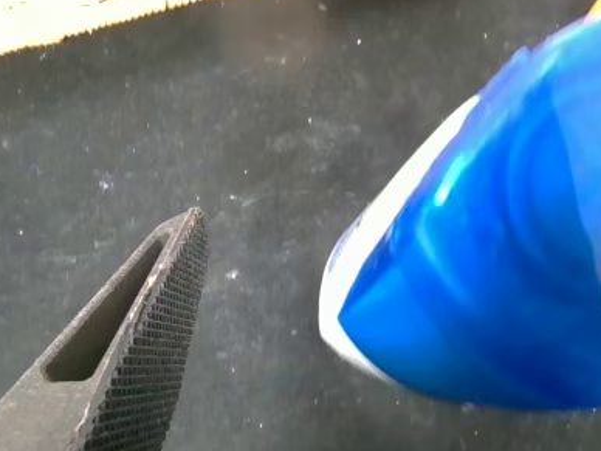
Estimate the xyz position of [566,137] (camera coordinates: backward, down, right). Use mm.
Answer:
(-50, -9, 28)

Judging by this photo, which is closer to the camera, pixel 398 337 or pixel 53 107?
pixel 398 337

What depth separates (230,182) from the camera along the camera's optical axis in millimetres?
212

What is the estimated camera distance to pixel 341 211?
0.210 meters

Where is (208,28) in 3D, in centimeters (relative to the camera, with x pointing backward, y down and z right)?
(-21.8, -8.3, -3.8)

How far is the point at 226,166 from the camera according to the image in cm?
21.2

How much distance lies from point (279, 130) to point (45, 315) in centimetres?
11.9

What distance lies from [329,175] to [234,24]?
0.076 m

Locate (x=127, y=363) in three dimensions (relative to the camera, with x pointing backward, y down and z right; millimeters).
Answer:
(-83, 22, -27)

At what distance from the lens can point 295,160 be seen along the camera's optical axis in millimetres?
212

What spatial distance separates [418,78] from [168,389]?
168mm

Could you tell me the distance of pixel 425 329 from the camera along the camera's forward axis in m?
0.066

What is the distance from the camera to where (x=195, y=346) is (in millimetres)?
206

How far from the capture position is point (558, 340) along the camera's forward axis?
0.057 m

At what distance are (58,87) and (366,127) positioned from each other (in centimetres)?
12.9

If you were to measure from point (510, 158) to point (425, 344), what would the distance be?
0.029 metres

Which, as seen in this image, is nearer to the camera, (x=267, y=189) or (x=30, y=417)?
(x=30, y=417)

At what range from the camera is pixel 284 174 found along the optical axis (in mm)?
212

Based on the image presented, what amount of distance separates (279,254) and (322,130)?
0.181 feet

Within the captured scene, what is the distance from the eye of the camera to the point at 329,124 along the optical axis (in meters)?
0.213

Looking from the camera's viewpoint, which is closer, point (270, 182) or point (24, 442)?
point (24, 442)
